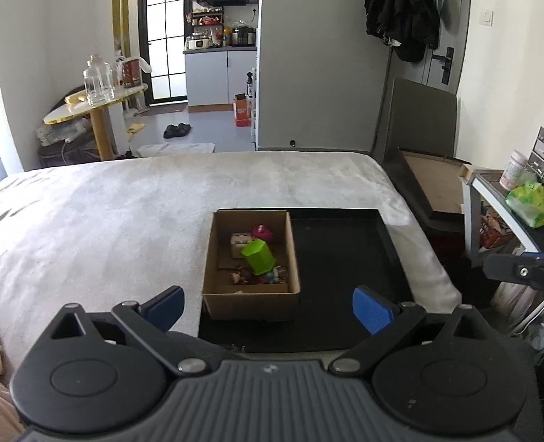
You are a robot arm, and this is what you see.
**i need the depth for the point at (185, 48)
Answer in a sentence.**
Looking through the camera, the point at (185, 48) is about 2.5m away.

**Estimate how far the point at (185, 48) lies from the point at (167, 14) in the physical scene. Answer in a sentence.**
The straight-line distance between the point at (167, 14) and the point at (185, 48) is 0.7m.

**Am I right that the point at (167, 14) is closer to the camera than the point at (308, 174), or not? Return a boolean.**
False

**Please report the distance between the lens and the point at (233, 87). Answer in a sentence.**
In camera coordinates, the point at (233, 87) has a depth of 2.7m.

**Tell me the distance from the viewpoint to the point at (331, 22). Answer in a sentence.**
The range from the camera to the point at (331, 22) is 1.4m.

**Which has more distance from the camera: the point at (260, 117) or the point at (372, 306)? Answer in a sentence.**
Between the point at (260, 117) and the point at (372, 306), the one that lies farther from the camera is the point at (260, 117).

